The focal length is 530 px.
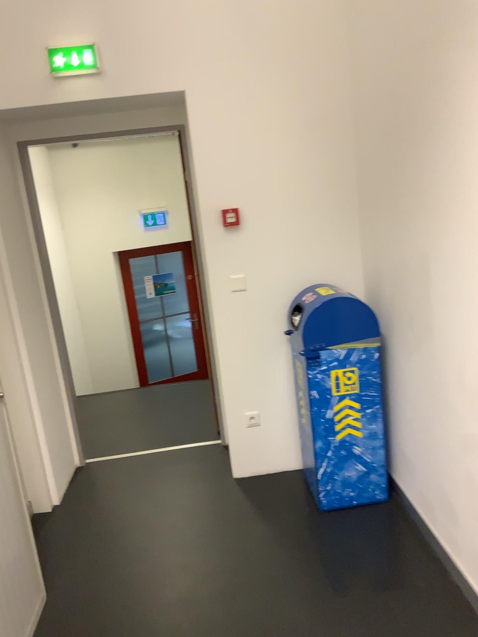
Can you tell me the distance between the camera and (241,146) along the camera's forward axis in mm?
2678

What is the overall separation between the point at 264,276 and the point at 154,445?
149 cm

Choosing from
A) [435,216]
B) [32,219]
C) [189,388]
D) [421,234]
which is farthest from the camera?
[189,388]

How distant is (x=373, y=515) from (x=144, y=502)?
1.21m

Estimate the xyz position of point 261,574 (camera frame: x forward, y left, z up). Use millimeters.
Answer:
(2266, -101, -1128)

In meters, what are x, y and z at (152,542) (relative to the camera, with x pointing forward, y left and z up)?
(2.55, 0.41, -1.11)

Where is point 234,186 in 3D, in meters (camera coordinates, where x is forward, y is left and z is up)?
(2.71, 0.02, 0.64)

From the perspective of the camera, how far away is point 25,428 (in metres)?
2.48

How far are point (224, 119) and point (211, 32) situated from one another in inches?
15.8

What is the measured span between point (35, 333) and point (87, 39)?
1.51 m

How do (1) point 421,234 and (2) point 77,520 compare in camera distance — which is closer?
(1) point 421,234

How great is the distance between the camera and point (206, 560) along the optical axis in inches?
94.3

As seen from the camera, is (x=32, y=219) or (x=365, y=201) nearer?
(x=365, y=201)

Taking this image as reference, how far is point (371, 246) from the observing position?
274 centimetres

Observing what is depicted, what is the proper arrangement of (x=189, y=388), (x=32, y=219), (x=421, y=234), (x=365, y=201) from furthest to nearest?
(x=189, y=388) → (x=32, y=219) → (x=365, y=201) → (x=421, y=234)

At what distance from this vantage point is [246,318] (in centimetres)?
286

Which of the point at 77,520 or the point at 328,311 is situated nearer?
the point at 328,311

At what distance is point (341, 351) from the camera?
247 cm

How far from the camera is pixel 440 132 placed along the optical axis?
5.92 feet

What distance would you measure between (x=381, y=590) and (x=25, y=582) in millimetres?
1413

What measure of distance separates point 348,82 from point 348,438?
1.75 m

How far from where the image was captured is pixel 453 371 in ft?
6.35

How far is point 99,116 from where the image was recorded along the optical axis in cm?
288
